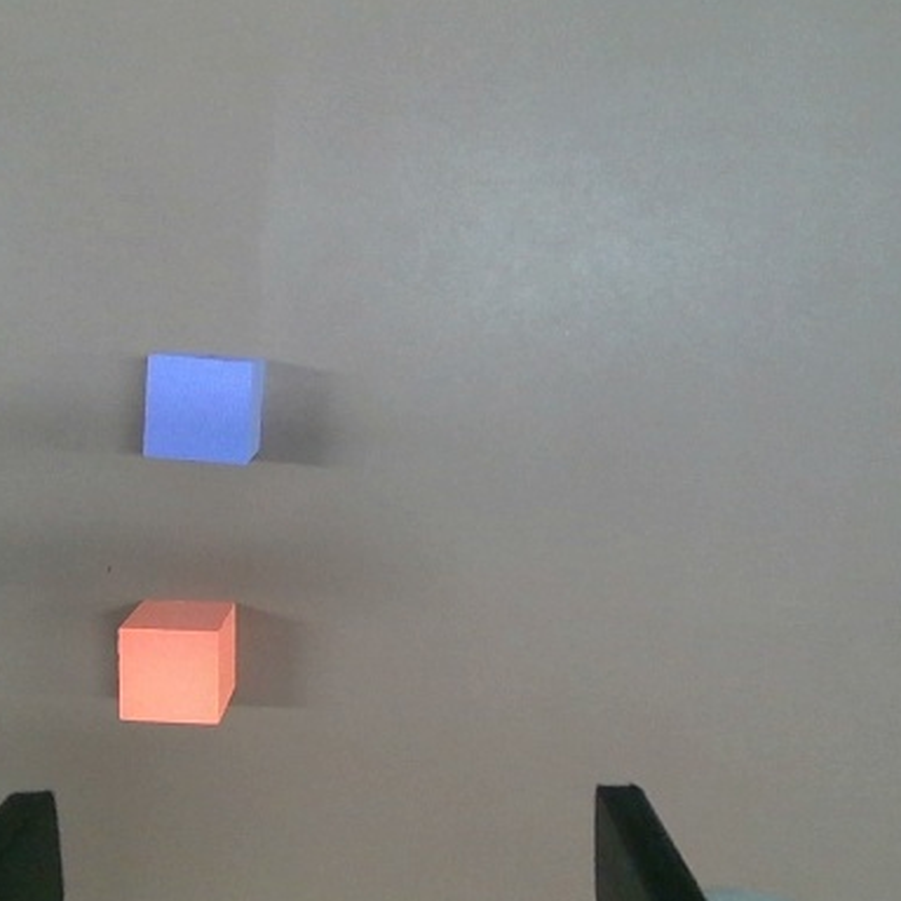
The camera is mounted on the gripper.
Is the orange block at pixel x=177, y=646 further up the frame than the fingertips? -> yes
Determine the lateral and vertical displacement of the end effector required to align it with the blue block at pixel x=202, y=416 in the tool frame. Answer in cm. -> 9.3 to the left / 5.0 up
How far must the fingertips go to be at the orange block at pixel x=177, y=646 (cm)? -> 41.1
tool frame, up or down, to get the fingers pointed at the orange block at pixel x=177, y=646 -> down
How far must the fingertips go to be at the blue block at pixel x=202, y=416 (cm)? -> 38.7
